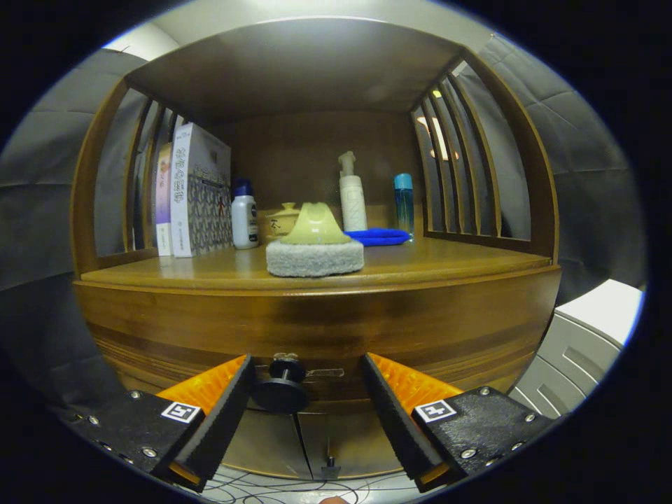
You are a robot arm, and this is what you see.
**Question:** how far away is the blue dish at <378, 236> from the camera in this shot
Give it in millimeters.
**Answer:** 343 mm

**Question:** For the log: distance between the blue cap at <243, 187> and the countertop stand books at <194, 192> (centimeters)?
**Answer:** 9.2 cm

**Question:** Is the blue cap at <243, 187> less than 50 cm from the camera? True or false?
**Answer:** true

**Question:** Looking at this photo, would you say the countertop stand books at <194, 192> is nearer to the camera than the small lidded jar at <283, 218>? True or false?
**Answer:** true

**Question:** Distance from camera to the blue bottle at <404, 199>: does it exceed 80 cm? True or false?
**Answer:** false

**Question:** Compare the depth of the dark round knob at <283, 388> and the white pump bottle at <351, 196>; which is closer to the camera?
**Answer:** the dark round knob

